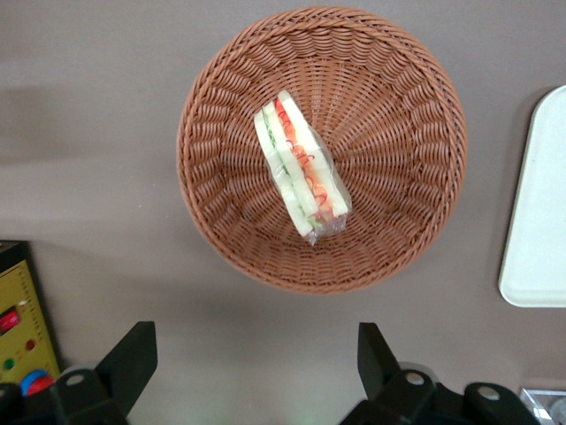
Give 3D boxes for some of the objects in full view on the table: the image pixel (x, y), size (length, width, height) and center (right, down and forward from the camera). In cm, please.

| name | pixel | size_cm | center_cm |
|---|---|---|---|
| clear plastic object | [316, 199] | [12.0, 5.4, 13.2] | [1.7, -5.4, 33.7] |

